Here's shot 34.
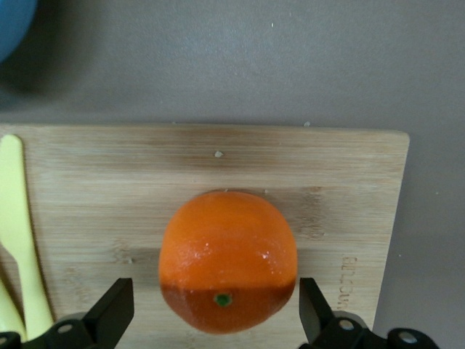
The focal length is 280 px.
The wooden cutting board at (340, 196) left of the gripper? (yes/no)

no

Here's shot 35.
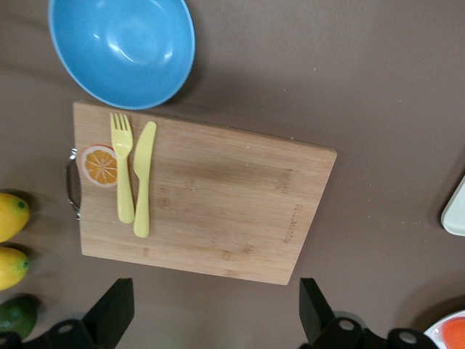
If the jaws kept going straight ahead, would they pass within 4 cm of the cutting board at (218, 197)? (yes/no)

yes

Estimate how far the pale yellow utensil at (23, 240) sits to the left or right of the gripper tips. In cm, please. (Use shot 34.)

left 12.4 cm

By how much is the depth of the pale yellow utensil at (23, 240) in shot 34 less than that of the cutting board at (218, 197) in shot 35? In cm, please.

21.0 cm

